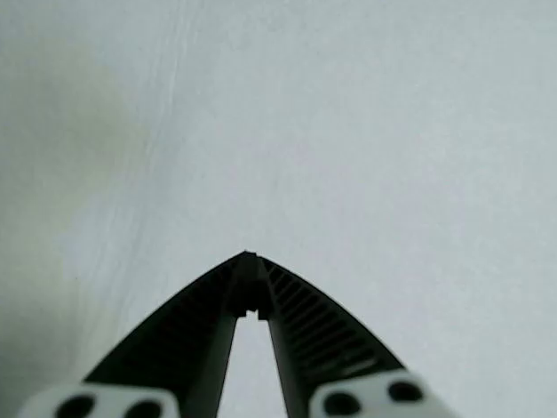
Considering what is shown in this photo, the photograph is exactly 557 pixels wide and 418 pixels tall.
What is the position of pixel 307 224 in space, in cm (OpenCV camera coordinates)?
(1.7, 0.9, 23.3)

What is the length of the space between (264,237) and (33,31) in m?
0.17

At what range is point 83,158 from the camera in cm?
22.0

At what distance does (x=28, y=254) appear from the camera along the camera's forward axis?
0.695 ft

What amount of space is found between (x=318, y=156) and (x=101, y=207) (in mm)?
125

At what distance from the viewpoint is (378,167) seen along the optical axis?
0.24 meters

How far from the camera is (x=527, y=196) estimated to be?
0.25 meters

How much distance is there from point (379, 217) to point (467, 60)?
4.63 inches

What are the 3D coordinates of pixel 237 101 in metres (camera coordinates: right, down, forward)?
(-0.024, -0.063, 0.235)

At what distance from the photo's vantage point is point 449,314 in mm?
239

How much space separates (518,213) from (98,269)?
0.25m

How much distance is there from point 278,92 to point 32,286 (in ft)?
0.56

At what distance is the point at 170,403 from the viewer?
0.235 feet

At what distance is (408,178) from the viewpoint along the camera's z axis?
24.3 centimetres

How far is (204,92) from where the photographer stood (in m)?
0.23

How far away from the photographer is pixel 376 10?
0.825ft

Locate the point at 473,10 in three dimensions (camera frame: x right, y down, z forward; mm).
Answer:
(127, -129, 260)

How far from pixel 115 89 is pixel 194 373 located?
189 mm
